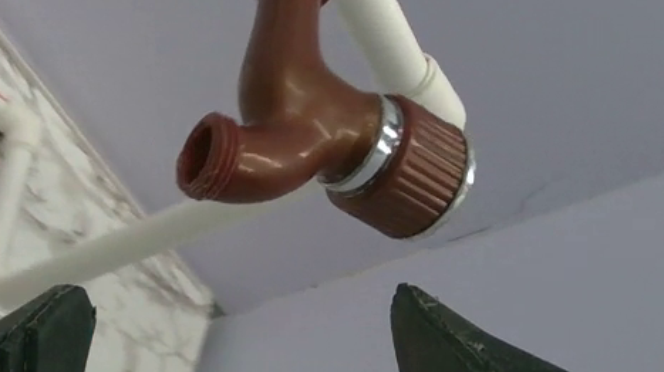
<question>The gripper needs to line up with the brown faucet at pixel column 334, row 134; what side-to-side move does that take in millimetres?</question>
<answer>Right: 24 millimetres.</answer>
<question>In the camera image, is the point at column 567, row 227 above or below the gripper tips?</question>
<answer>Above.</answer>
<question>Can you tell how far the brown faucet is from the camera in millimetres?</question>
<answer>156 millimetres.</answer>
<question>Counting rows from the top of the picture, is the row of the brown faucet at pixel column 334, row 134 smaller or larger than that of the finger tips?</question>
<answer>Smaller.</answer>
